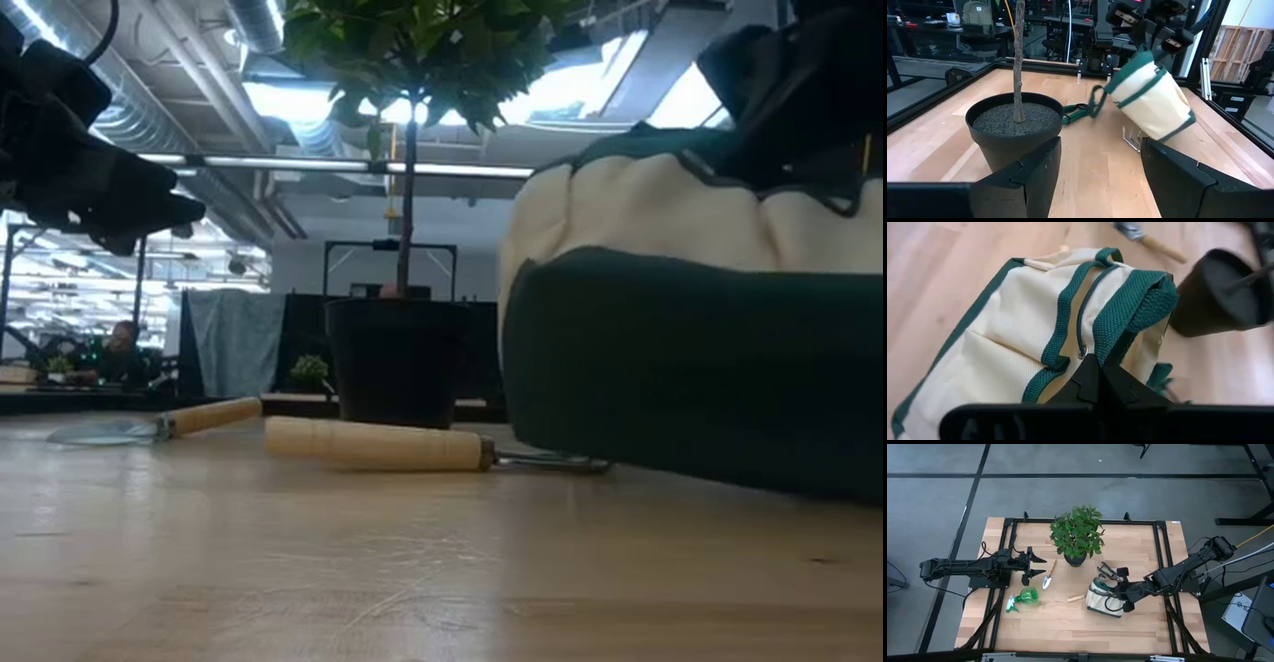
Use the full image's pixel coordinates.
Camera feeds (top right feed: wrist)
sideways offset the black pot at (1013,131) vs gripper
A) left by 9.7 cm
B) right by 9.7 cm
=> A
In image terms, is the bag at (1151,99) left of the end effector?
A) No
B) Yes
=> A
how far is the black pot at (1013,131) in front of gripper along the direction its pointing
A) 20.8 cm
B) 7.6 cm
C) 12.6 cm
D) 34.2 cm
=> C
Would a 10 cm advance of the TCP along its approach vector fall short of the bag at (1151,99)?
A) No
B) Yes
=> B
